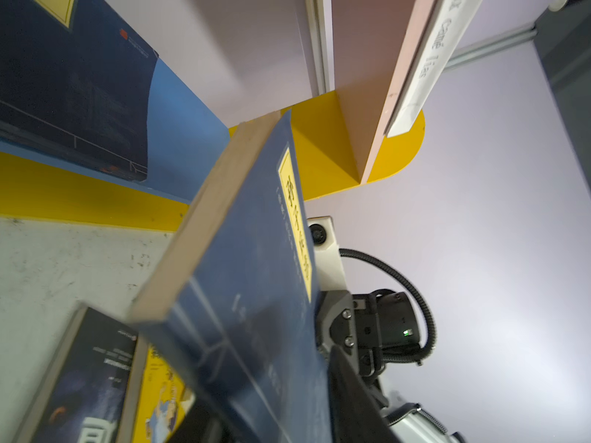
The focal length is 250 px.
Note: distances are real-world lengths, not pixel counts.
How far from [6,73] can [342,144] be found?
1.519ft

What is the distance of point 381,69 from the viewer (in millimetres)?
206

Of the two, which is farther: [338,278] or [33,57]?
[338,278]

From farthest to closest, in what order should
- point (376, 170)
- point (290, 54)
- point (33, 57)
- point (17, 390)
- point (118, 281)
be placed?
point (290, 54)
point (376, 170)
point (118, 281)
point (17, 390)
point (33, 57)

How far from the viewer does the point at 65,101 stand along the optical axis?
17.1cm

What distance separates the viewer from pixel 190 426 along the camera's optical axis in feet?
0.194

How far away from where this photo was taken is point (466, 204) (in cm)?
69.4

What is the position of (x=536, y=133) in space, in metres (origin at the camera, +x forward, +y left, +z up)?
(0.671, -0.627, 0.214)

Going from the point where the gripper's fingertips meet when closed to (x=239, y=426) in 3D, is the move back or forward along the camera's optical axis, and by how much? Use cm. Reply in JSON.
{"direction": "back", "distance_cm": 3.0}

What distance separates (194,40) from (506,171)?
80.4 cm

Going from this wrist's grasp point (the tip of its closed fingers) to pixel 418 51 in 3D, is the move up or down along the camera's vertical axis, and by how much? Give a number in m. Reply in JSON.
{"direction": "up", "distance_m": 0.154}

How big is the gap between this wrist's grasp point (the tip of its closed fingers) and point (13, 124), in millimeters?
199

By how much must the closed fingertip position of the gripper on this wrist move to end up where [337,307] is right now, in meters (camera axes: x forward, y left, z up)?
(0.107, -0.038, -0.014)

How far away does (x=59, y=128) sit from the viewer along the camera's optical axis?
166 millimetres

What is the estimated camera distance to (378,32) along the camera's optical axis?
192 millimetres

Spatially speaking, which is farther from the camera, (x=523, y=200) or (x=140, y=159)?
(x=523, y=200)

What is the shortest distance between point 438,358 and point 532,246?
366 mm

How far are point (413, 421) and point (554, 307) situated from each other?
600 mm

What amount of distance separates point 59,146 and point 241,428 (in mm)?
207

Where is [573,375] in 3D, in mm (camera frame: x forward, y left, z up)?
(646, -684, -353)

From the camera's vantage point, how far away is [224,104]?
65.1 cm

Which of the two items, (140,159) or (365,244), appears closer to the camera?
(140,159)

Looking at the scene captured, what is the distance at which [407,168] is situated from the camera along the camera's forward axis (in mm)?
722

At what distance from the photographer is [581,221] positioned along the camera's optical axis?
2.134ft

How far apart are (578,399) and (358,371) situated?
825 mm

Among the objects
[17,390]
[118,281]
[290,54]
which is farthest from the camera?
[290,54]

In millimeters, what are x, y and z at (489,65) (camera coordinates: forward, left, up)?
(693, -526, 396)
